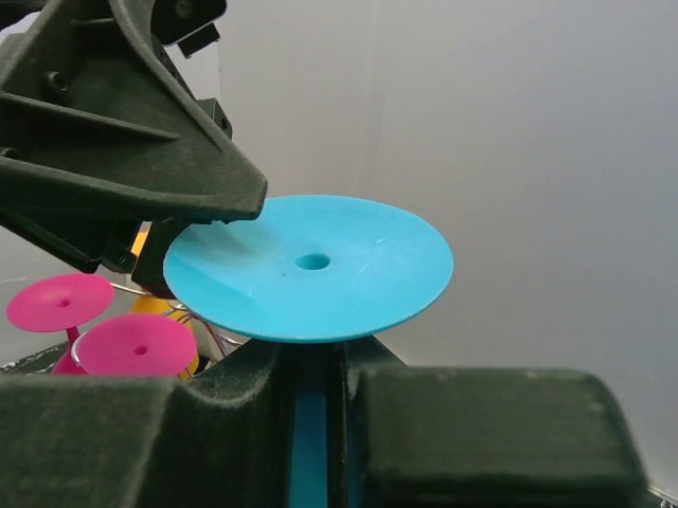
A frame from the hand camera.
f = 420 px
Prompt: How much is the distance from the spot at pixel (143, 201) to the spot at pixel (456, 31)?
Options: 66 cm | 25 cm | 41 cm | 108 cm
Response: 66 cm

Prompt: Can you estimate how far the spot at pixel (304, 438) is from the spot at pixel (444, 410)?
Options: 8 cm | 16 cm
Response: 8 cm

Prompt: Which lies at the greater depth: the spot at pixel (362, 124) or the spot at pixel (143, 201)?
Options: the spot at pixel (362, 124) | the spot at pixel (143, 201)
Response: the spot at pixel (362, 124)

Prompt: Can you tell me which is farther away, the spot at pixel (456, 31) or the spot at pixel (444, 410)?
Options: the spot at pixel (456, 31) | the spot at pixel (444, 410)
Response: the spot at pixel (456, 31)

